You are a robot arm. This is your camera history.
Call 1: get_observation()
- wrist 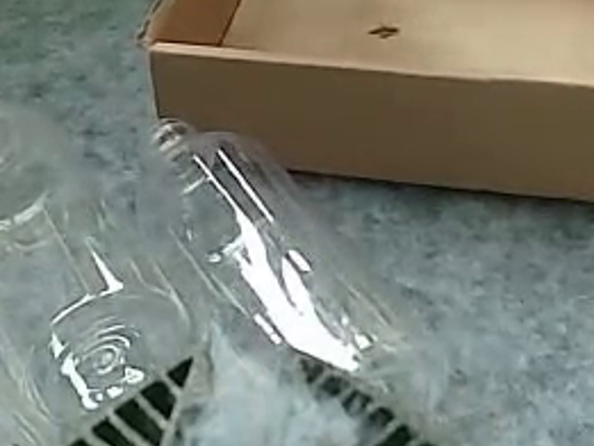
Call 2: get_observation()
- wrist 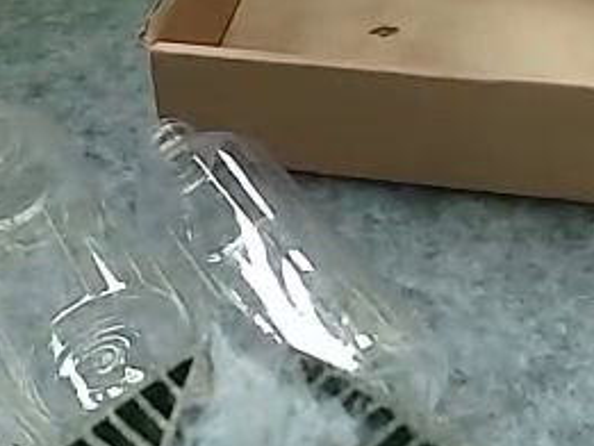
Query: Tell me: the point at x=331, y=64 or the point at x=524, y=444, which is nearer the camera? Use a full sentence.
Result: Of the point at x=331, y=64 and the point at x=524, y=444, the camera is closer to the point at x=524, y=444.
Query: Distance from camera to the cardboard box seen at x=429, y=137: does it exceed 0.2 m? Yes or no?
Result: yes
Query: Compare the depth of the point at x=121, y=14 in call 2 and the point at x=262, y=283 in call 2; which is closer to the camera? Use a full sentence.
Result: Of the point at x=262, y=283 in call 2 and the point at x=121, y=14 in call 2, the one nearer the lens is the point at x=262, y=283 in call 2.
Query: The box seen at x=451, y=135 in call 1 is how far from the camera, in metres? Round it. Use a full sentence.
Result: The distance from the camera to the box seen at x=451, y=135 in call 1 is 0.29 m.
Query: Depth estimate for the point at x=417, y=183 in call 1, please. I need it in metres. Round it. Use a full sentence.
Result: Seen from the camera, the point at x=417, y=183 in call 1 lies at a depth of 0.30 m.
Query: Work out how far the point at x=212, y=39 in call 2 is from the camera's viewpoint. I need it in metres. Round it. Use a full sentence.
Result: The estimated depth of the point at x=212, y=39 in call 2 from the camera is 0.35 m.
